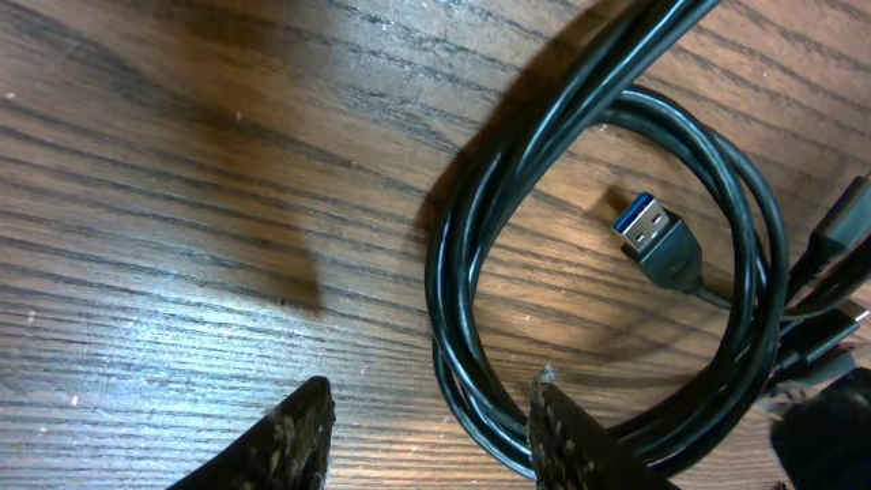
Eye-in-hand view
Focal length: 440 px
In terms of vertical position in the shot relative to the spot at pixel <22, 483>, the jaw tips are further up.
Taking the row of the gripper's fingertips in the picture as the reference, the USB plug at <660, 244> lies above it.
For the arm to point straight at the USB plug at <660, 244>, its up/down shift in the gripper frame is 2.2 centimetres up.
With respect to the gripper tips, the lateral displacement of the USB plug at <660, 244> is 5.9 centimetres to the right.
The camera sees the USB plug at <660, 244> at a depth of 11.5 centimetres.
